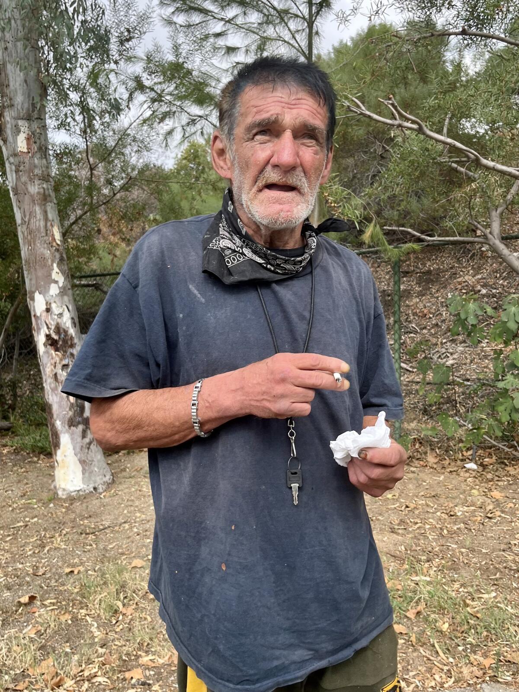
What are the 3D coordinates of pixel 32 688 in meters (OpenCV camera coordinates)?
(-1.14, 1.72, 2.80)

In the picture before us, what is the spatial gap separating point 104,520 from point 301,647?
148 inches

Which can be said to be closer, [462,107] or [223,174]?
[223,174]

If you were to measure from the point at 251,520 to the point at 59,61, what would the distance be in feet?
14.8

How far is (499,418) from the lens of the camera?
498cm

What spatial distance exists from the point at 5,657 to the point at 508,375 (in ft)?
13.4

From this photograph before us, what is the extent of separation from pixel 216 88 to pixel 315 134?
599 centimetres

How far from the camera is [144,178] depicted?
7680 mm

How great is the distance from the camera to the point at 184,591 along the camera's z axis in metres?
1.38

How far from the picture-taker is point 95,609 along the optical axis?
135 inches

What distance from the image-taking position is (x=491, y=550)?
3.88 meters

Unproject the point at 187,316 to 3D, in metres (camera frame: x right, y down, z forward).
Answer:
(-0.18, -0.07, 1.41)

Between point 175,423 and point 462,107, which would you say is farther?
point 462,107

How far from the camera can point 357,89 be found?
177 inches

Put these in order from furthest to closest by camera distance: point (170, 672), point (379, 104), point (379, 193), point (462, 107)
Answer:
1. point (379, 104)
2. point (379, 193)
3. point (462, 107)
4. point (170, 672)

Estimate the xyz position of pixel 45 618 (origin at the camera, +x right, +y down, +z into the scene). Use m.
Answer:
(-1.29, 1.64, 3.37)

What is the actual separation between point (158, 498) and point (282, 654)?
1.58 ft

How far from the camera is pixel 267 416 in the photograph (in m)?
1.27

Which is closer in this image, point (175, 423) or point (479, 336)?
point (175, 423)

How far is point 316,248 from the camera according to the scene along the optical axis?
1.63 meters

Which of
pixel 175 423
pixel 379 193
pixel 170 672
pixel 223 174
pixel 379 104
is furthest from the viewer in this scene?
pixel 379 104

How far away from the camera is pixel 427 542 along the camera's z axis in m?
4.05

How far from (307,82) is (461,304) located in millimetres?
3671
